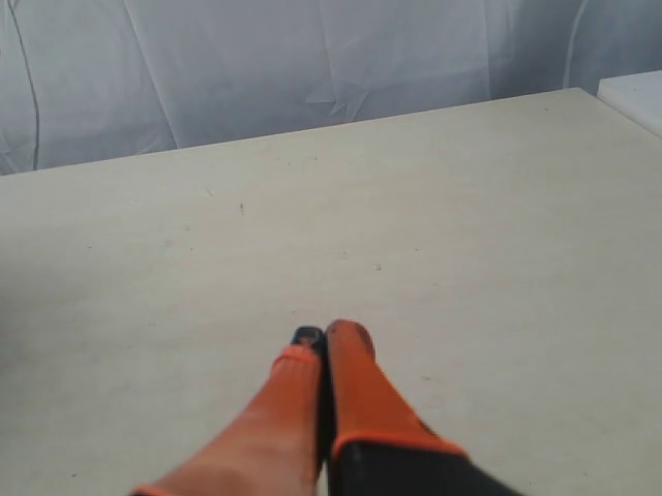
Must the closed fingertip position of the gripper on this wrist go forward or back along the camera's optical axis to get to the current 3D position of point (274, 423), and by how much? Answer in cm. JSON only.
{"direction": "back", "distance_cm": 4.5}

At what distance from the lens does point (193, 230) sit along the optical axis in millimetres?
509

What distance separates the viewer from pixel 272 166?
1.974 ft

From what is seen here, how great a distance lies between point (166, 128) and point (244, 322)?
17.68 inches

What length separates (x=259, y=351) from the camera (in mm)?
369

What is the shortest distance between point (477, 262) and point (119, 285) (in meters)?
0.309

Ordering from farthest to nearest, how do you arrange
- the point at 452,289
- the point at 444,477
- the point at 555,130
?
the point at 555,130 > the point at 452,289 > the point at 444,477

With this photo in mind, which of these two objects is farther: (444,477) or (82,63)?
(82,63)

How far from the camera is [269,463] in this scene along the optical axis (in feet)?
0.212

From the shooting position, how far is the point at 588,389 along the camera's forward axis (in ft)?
1.016

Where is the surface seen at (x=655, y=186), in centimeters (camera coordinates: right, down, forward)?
(29.7, -3.7, 46.9)

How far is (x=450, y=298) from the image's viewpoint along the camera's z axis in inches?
15.24

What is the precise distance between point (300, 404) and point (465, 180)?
0.469 metres

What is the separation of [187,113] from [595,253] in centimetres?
56.0

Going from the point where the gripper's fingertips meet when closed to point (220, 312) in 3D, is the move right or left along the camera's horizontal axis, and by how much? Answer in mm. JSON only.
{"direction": "left", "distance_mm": 86}

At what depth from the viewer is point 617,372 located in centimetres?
31.6

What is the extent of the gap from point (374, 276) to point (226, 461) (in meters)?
0.357

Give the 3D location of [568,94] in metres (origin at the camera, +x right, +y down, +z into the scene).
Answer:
(0.303, -0.168, 0.654)

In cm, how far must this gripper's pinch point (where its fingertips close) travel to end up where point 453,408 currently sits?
21.9

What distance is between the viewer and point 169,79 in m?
0.707

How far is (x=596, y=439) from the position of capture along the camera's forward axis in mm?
284

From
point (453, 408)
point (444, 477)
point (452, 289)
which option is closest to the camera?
point (444, 477)

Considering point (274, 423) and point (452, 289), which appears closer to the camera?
point (274, 423)

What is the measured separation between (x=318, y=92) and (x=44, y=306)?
1.458ft

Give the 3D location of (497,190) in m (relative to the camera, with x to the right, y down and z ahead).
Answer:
(0.163, -0.035, 0.497)

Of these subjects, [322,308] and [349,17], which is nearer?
[322,308]

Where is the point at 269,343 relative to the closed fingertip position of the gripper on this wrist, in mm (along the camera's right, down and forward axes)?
(-44, 54, 254)
